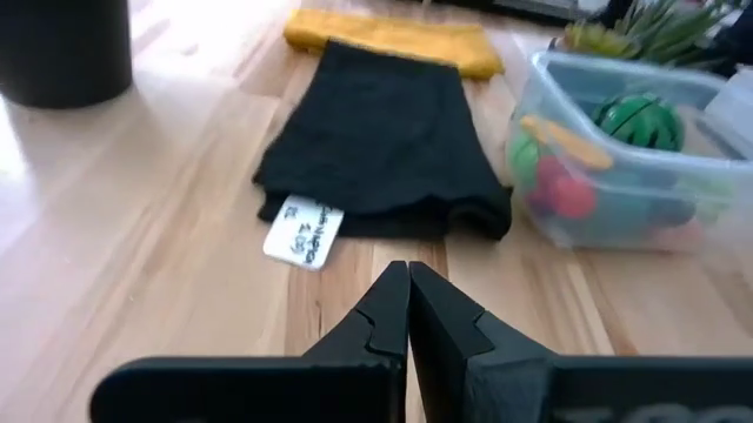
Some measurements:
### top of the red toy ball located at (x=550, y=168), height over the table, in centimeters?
Its top is 5.5 cm up.

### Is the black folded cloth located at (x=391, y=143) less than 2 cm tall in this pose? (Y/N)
N

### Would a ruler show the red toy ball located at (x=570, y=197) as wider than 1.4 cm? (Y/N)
Y

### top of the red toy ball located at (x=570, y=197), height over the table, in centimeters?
Its top is 5.4 cm up.

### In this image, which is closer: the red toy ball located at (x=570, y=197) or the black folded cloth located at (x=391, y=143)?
The red toy ball, I think.

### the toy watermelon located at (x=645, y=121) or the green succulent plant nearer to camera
It's the toy watermelon.

